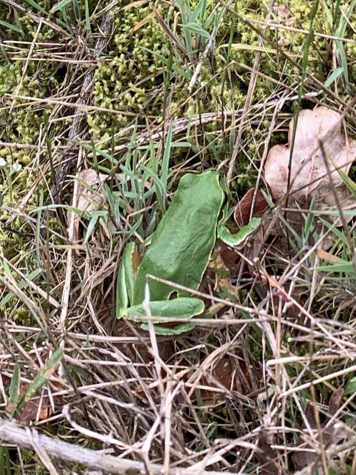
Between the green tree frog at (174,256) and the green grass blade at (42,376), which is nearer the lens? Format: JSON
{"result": "green grass blade"}

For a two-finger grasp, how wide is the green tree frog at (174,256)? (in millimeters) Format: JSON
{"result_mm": 22}

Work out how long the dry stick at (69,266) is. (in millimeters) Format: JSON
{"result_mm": 64}

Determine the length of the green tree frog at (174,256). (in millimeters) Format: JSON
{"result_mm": 47}

